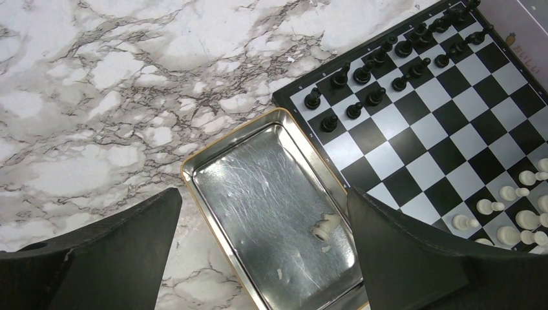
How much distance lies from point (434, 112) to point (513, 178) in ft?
0.36

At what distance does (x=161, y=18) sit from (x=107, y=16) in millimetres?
64

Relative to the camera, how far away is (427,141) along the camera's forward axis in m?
0.30

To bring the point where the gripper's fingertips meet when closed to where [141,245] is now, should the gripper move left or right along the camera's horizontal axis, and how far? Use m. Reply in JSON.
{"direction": "left", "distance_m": 0.043}

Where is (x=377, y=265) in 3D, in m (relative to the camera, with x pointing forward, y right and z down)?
(0.107, 0.038, 0.041)

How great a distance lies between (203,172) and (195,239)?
6.9cm

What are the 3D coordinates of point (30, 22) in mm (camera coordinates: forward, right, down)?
(322, -286, -158)

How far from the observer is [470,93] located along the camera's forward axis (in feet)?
1.04

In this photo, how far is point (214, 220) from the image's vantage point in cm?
28.4

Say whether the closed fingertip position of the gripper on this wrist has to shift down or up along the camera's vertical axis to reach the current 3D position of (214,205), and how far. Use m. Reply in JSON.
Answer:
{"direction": "down", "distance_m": 0.029}

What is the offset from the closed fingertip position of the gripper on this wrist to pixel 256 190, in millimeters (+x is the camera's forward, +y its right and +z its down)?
(145, -14, 15)

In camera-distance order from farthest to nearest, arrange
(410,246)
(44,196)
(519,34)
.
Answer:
1. (519,34)
2. (44,196)
3. (410,246)

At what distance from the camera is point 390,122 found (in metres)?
0.30

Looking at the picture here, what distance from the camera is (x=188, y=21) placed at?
0.33m

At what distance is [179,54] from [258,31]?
98 millimetres

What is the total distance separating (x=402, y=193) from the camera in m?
0.29

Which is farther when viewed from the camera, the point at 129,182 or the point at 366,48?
the point at 366,48

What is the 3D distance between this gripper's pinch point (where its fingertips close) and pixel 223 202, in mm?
150

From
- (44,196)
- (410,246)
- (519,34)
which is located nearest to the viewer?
(410,246)

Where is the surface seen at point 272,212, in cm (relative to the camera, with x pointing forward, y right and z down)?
(29.0, -0.4, 5.6)

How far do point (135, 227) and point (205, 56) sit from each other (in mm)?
270

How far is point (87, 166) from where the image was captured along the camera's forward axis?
0.957 ft

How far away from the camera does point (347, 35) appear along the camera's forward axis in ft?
1.12

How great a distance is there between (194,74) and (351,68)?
17.9 centimetres

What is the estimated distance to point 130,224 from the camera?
9.7 centimetres

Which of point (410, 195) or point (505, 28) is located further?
point (505, 28)
